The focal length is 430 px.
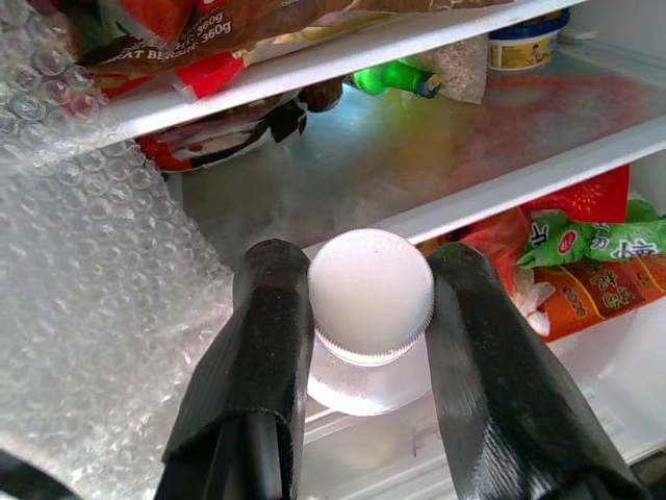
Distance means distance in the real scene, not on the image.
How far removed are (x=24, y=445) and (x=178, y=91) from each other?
6.49 inches

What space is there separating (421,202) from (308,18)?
211mm

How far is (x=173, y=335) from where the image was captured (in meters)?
0.20

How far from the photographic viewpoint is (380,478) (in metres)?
0.67

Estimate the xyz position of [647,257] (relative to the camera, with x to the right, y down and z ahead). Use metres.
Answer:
(0.369, 0.009, 0.494)

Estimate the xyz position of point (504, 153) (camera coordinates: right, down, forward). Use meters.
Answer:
(0.163, -0.093, 0.406)

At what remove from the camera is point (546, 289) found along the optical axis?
475mm

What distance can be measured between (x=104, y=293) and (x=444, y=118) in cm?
40.1

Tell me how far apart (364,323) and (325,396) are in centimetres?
3.3

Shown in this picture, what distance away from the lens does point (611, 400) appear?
0.69m

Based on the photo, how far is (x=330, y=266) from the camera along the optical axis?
0.298ft

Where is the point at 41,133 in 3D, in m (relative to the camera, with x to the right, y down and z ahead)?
(-0.117, -0.046, 0.167)

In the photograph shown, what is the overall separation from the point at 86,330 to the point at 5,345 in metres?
0.03

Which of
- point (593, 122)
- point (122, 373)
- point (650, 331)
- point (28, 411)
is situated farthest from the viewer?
point (650, 331)

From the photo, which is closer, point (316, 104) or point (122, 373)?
point (122, 373)

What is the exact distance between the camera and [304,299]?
82 mm

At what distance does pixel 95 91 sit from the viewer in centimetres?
19.6

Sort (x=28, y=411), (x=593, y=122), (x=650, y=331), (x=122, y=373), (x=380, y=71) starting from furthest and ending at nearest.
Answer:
(x=650, y=331) > (x=380, y=71) > (x=593, y=122) > (x=122, y=373) > (x=28, y=411)

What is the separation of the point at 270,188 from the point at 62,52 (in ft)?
0.85

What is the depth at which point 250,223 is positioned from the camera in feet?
1.32

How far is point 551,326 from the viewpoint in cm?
47.3

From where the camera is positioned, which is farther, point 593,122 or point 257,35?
point 593,122
